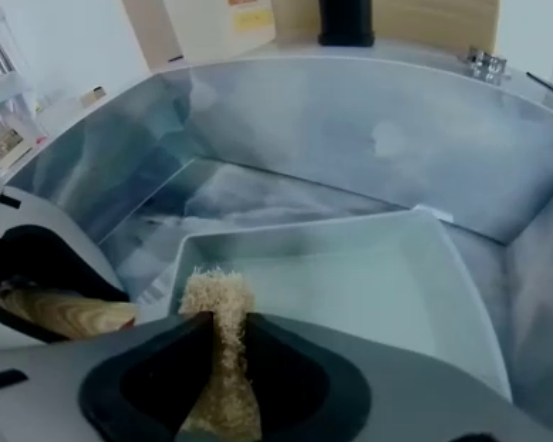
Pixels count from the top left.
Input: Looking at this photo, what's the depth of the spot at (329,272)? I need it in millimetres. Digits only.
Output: 172
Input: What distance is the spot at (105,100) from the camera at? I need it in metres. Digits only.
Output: 0.165
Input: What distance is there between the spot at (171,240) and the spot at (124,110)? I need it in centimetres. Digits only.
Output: 15.8
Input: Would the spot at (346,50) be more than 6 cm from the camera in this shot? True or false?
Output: true
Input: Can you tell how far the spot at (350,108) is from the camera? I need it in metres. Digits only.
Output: 0.159
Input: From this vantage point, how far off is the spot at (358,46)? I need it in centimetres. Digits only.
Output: 14.9
